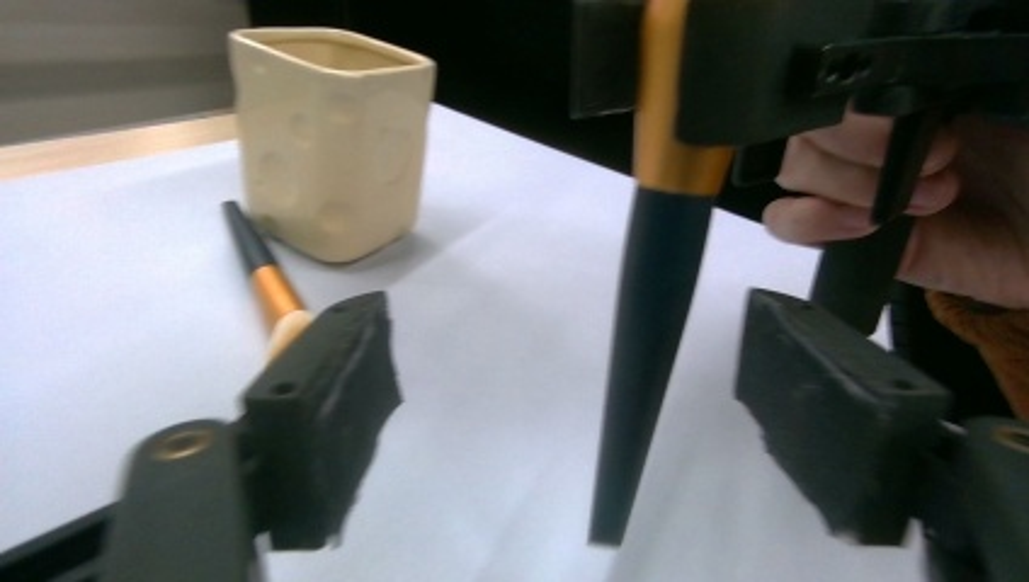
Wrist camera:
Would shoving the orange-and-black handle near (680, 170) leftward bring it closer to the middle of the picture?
Yes.
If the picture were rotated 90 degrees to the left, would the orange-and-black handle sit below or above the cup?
Above.
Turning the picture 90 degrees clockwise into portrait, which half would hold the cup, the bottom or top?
Top.
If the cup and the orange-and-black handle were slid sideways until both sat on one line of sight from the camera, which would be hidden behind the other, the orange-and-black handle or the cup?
The cup.
